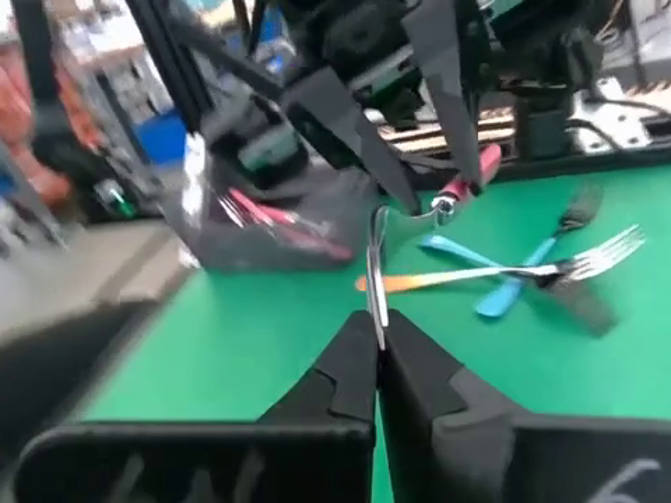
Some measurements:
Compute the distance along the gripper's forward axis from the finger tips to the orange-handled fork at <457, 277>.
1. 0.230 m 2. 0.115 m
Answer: 1
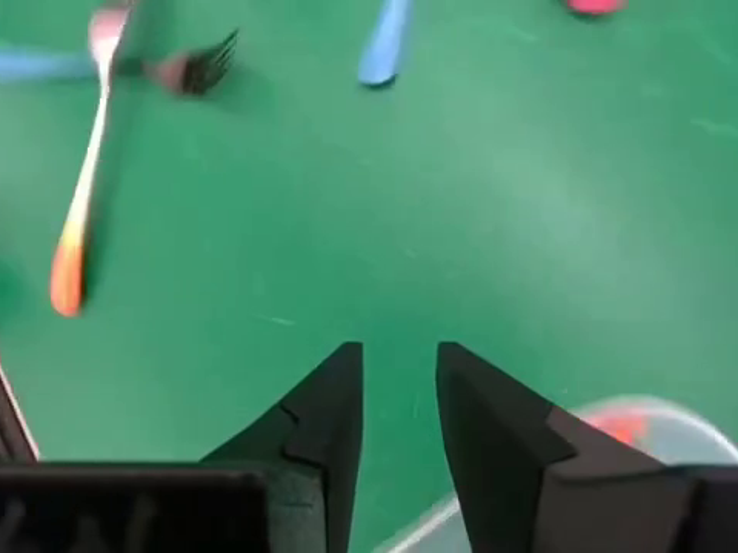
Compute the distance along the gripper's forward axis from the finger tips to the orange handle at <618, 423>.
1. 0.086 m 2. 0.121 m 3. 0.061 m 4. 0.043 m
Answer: 3
